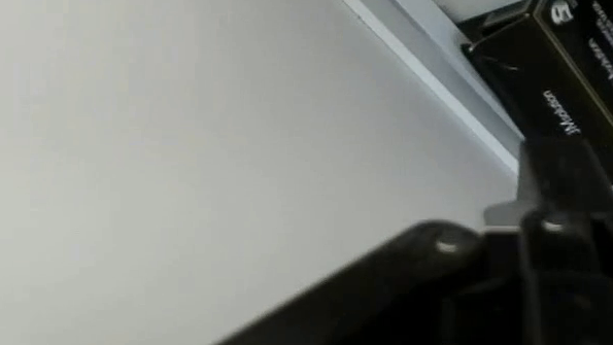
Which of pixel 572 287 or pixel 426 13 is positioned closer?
pixel 572 287

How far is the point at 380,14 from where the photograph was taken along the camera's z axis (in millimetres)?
441

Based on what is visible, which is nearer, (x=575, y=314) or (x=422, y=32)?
(x=575, y=314)

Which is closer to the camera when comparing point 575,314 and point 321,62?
point 575,314

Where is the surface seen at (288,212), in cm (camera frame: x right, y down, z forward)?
(-0.8, 2.0, 40.3)

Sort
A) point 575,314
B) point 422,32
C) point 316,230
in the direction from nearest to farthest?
point 575,314 → point 316,230 → point 422,32

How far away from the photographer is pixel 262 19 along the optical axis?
423 millimetres

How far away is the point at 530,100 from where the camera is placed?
0.447 m

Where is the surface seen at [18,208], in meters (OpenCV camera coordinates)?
(-0.117, 0.014, 0.335)

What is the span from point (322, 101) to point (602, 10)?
7.32 inches

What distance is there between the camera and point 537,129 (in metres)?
0.461

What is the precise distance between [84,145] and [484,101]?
9.85 inches

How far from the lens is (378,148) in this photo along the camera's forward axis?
0.444 m

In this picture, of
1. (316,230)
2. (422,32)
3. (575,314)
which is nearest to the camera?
(575,314)

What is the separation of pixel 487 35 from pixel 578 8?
0.058 meters

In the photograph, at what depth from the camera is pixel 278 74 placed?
0.421m

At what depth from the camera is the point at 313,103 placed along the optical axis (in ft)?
1.406

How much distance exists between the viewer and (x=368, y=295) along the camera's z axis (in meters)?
0.108

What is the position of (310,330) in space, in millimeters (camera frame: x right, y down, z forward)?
(1, 20, 102)

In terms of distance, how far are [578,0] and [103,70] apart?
27.1 cm

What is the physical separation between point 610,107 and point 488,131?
0.079m

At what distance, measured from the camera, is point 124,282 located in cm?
35.0
